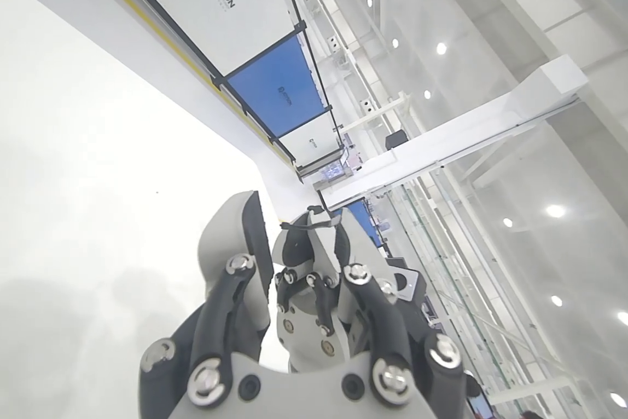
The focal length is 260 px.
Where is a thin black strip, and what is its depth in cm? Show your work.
Position in the image: (300, 27)
Opposite edges: (227, 79), (305, 23)
Size in the image = √((305 - 227)² + (79 - 23)²) = 96 px
True size ≈ 101.9 cm
Distance from the camera = focal length × true size / size in the image = 260 × 101.9 / 96 = 276.0 cm
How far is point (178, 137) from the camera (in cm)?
48.3
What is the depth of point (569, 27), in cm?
406.7
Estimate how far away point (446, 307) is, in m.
6.374
